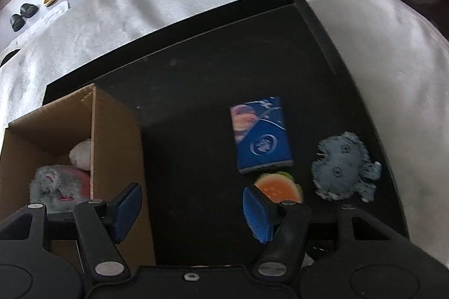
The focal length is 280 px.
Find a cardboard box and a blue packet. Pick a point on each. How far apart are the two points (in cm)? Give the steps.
Cardboard box: at (43, 136), depth ~ 30.0 cm
Blue packet: at (257, 121), depth ~ 25.2 cm
Difference across the image ~ 24.1 cm
Depth difference = 30.0 - 25.2 = 4.8 cm
Total distance = sqrt(difference across the image**2 + depth difference**2) = sqrt(24.1**2 + 4.8**2) = 24.6 cm
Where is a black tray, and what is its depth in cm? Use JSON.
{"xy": [181, 76], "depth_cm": 33.4}
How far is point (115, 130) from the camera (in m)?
0.247
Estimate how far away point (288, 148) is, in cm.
23.5
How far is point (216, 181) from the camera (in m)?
0.263
